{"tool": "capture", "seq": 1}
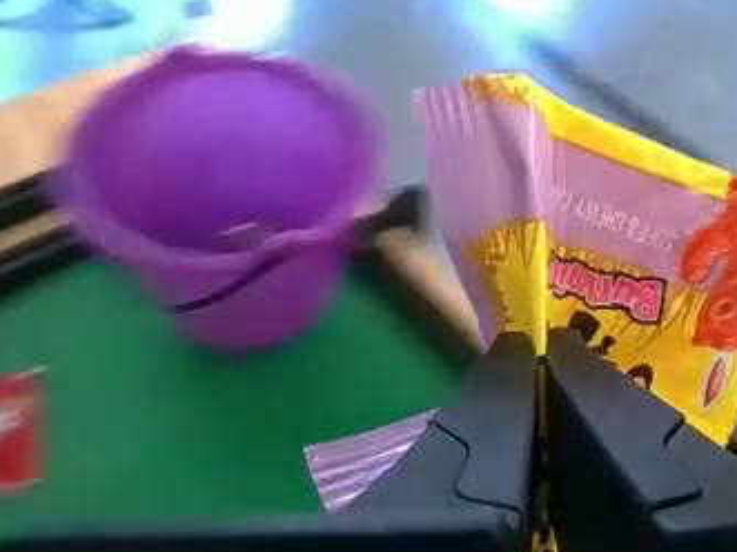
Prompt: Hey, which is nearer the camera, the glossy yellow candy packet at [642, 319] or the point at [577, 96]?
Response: The glossy yellow candy packet at [642, 319]

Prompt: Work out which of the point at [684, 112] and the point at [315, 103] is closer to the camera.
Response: The point at [315, 103]

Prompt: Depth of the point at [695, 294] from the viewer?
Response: About 11.4 centimetres

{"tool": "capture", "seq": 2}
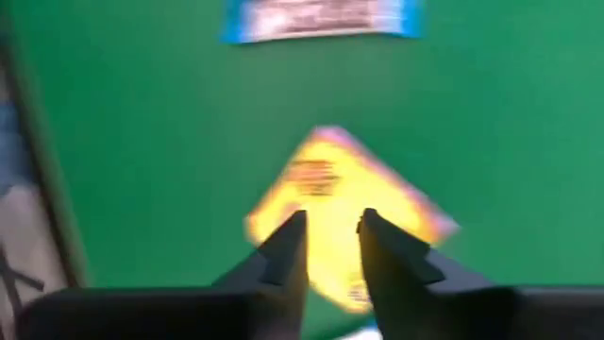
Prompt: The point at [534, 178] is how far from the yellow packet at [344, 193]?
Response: About 9.3 centimetres

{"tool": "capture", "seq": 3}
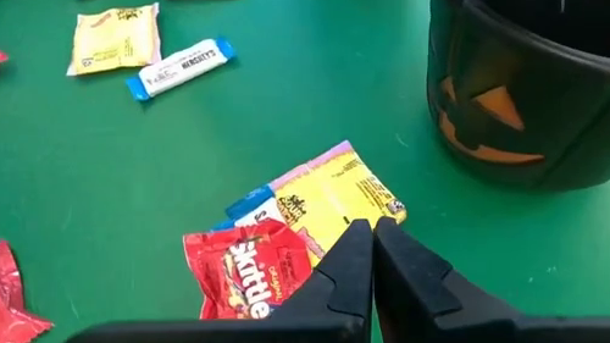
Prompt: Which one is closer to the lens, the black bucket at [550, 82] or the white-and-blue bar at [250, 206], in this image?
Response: The black bucket

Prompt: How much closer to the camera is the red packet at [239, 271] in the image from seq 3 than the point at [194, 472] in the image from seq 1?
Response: 19.9 centimetres

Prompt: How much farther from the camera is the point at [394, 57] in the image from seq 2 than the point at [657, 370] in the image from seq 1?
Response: 3.7 centimetres

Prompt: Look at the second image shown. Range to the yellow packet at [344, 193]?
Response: About 16.9 centimetres

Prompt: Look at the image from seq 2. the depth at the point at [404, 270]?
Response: About 6.7 centimetres

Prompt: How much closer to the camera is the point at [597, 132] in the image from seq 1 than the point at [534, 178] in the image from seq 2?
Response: 3.9 centimetres

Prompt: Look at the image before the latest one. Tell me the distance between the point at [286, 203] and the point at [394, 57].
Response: About 9.7 centimetres

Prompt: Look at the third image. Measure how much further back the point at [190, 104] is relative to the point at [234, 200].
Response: About 5.4 centimetres

